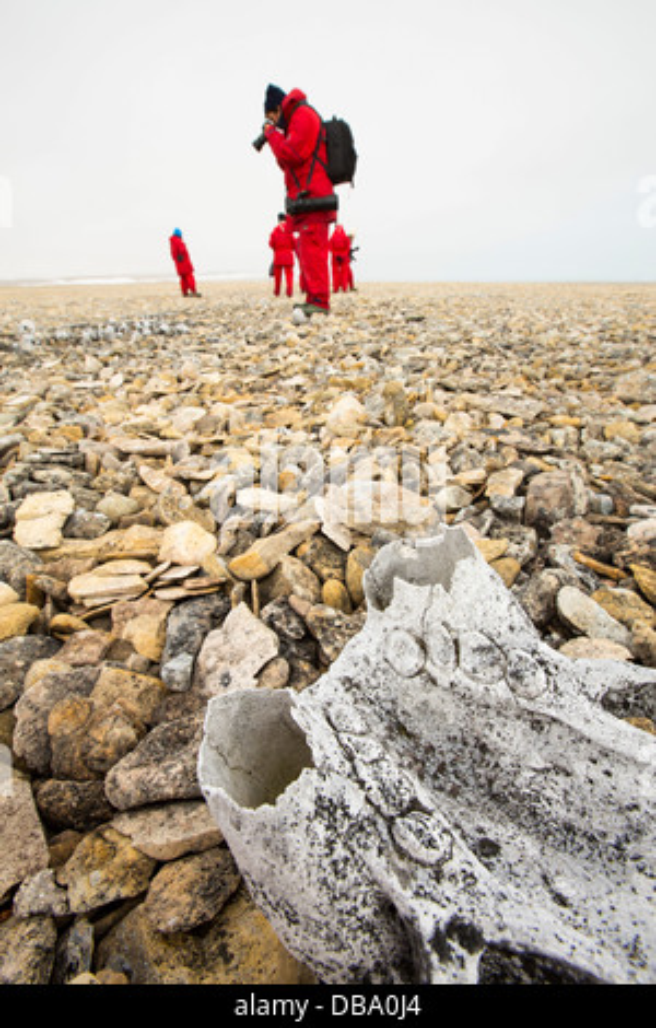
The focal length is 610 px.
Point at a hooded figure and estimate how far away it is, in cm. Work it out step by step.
Location: (305, 180)
Endpoints: (289, 92), (324, 313)
Apparent span = sqrt((324 - 289)^2 + (313 - 92)^2) = 224 px
Real span: about 164.0 cm
Depth = focal length * real span / apparent span = 610 * 164.0 / 224 = 446.6 cm
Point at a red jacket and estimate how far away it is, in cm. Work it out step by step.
Location: (302, 152)
Endpoints: (289, 92), (318, 219)
Apparent span = sqrt((318 - 289)^2 + (219 - 92)^2) = 130 px
Real span: about 93.2 cm
Depth = focal length * real span / apparent span = 610 * 93.2 / 130 = 437.3 cm
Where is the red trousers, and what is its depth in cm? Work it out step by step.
Location: (313, 261)
Endpoints: (311, 222), (318, 305)
Apparent span = sqrt((318 - 311)^2 + (305 - 222)^2) = 83 px
Real span: about 66.0 cm
Depth = focal length * real span / apparent span = 610 * 66.0 / 83 = 485.1 cm
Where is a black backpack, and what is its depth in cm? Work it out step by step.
Location: (335, 149)
Endpoints: (305, 101), (342, 182)
Apparent span = sqrt((342 - 305)^2 + (182 - 101)^2) = 89 px
Real span: about 65.5 cm
Depth = focal length * real span / apparent span = 610 * 65.5 / 89 = 448.9 cm
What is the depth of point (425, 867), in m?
1.237
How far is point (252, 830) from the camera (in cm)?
123.0
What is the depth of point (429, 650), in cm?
142.2
